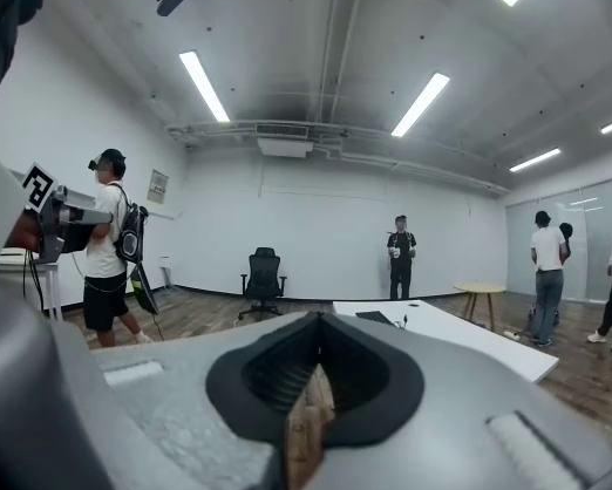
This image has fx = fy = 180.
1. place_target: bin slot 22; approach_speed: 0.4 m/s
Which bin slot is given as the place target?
Bin slot 22
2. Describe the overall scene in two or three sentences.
A wide-angle view shows a large white-walled room with a wood-look floor and bright strip lights on the ceiling. Several people stand around the room, including one on the left wearing a headset and a backpack, and there is a black office chair near the back wall. A grey device with a dark opening fills the foreground, with a white table just beyond it.
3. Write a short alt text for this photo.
Fisheye view from a gripper of people standing in a bright, white-walled room with tables and an office chair.
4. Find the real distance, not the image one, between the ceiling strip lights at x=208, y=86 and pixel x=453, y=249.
4.95 m
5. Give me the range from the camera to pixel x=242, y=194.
3.21 m
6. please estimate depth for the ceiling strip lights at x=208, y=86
1.41 m
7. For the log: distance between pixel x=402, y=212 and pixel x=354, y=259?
1.36 m
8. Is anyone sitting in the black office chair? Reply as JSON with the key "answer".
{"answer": "no"}
